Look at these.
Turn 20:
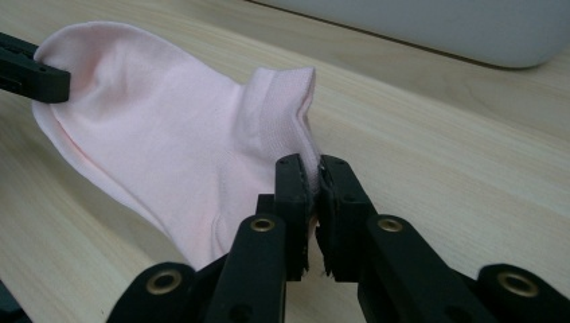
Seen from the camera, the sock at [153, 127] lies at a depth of 0.155m.
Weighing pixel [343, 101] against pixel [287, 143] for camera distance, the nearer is pixel [287, 143].
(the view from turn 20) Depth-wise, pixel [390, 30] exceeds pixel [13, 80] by 0.057m.
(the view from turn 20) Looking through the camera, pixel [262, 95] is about 0.116m away.
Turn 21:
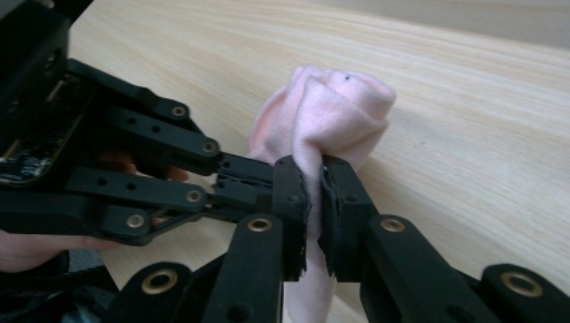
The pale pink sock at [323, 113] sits 0.088m from the camera.
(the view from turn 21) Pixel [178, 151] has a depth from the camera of 0.123m.
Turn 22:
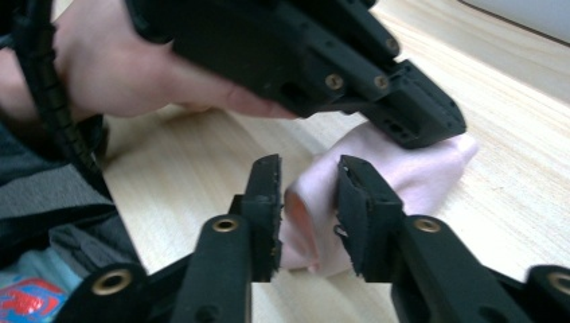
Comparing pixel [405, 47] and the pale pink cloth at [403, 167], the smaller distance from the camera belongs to the pale pink cloth at [403, 167].
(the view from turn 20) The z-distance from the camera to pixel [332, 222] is 0.076m.
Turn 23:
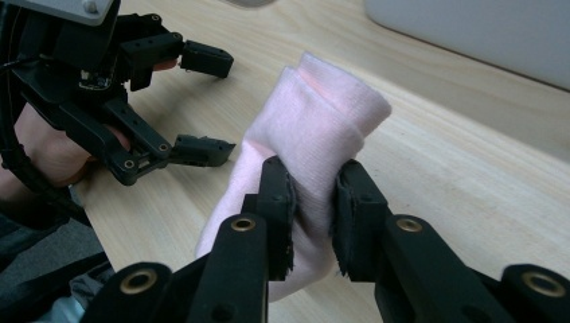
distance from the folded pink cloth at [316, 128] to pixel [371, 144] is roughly 0.116m
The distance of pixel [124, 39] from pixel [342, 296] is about 0.221m.
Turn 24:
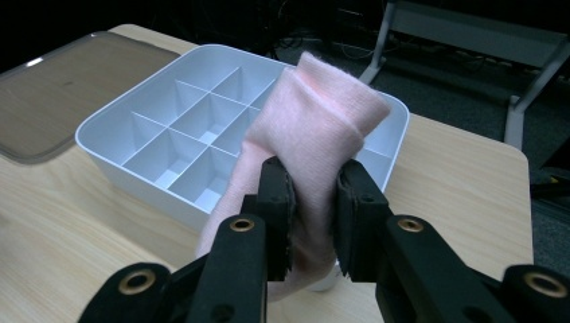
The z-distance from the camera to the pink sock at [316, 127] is 0.085m.
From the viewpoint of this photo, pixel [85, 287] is 0.273m away.
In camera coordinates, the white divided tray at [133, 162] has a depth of 0.312m.
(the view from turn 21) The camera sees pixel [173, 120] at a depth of 0.128m.
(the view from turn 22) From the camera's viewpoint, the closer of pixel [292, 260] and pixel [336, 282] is pixel [292, 260].
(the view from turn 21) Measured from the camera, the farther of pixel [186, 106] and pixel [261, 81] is pixel [261, 81].
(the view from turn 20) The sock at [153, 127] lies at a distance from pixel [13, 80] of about 0.079m.
